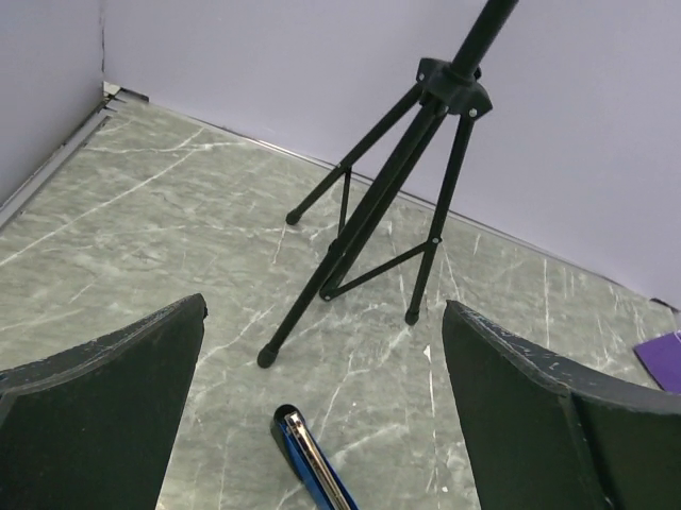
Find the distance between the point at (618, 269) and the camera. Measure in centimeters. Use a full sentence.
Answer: From where the picture was taken, the point at (618, 269) is about 83.2 cm away.
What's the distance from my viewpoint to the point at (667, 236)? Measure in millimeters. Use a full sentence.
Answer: From the viewpoint of this photo, the point at (667, 236) is 757 mm away.
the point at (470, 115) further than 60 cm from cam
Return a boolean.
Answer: False
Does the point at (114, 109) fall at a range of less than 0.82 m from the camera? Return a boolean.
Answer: True
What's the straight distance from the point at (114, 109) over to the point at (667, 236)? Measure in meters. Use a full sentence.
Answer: The direct distance between the point at (114, 109) and the point at (667, 236) works out to 0.968 m.
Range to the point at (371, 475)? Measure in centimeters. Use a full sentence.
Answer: The camera sees the point at (371, 475) at a depth of 41.7 cm.
